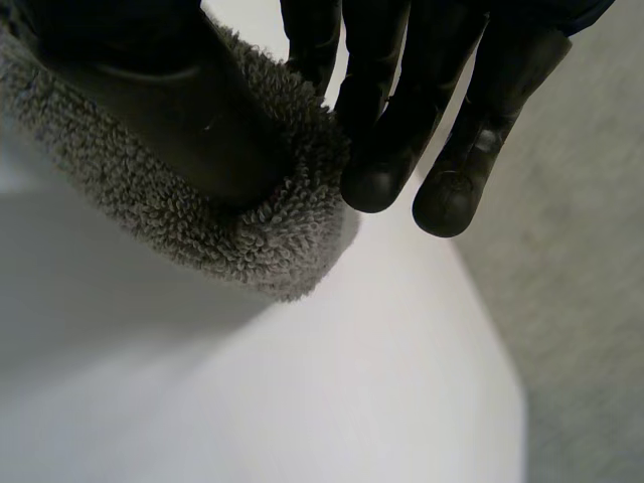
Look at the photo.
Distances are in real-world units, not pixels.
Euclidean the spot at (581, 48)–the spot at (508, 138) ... 14 cm
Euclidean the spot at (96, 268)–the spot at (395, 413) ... 25 cm
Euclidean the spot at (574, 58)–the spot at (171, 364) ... 62 cm
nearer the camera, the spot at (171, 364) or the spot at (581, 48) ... the spot at (171, 364)
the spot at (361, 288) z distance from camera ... 33 cm
